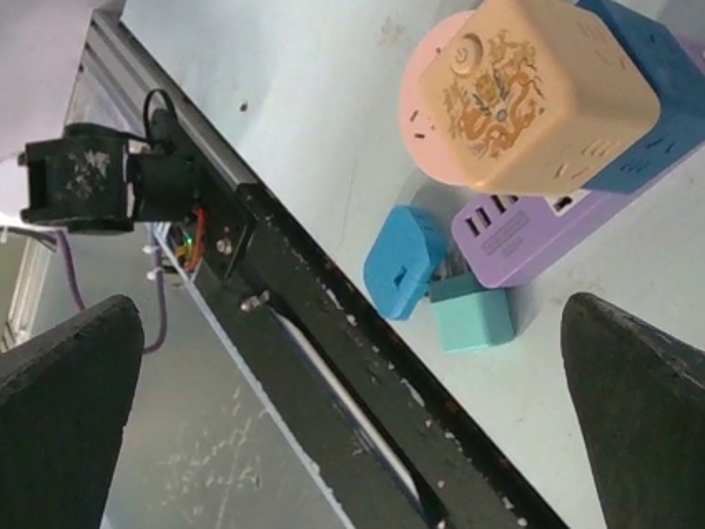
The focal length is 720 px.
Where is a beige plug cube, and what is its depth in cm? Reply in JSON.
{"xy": [539, 95], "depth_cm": 23.2}
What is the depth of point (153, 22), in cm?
74.0
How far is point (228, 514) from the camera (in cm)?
63.7
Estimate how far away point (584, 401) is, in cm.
13.5
